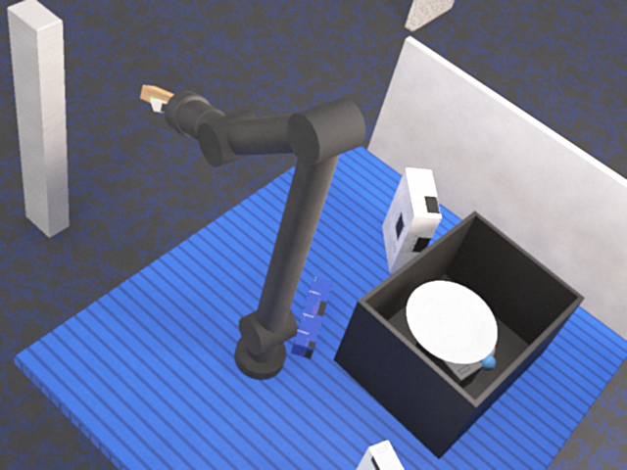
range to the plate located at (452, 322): 5.6 feet
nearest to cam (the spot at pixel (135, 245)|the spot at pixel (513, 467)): The spot at pixel (513, 467)
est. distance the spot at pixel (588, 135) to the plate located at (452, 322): 7.8 feet
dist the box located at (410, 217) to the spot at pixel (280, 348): 1.3 feet
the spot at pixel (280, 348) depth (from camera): 5.7 feet
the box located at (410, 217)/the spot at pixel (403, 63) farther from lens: The spot at pixel (403, 63)
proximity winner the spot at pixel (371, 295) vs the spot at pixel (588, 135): The spot at pixel (371, 295)
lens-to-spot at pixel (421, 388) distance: 5.3 feet
